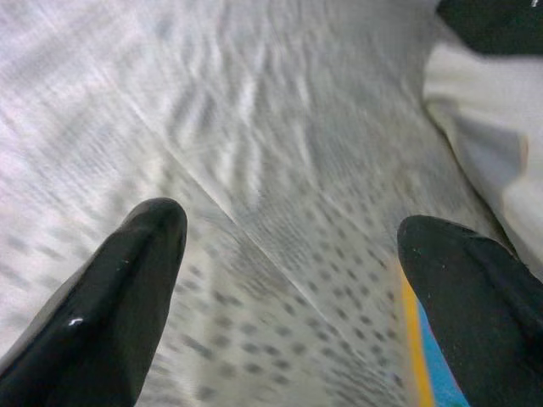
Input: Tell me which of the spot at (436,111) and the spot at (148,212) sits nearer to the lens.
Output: The spot at (148,212).
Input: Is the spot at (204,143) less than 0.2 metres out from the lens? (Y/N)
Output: N.
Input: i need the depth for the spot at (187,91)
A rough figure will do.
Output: 0.36 metres.
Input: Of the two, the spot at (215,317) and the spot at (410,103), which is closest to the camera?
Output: The spot at (215,317).
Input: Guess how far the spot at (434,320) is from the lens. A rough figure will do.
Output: 0.09 metres.
